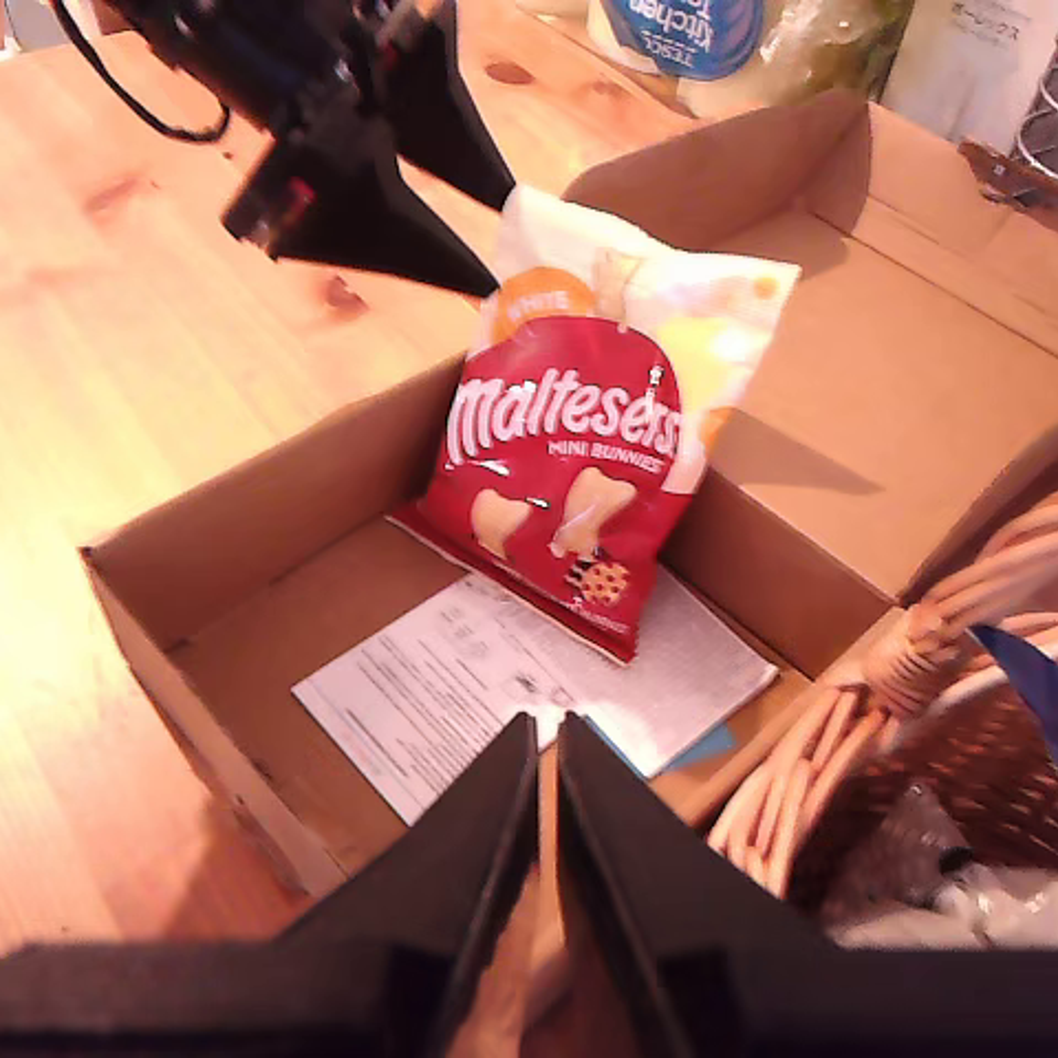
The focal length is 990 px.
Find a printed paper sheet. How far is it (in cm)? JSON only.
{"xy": [516, 673], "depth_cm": 39.1}
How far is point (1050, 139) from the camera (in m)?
0.499
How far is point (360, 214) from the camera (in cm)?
34.8
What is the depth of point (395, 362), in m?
0.506
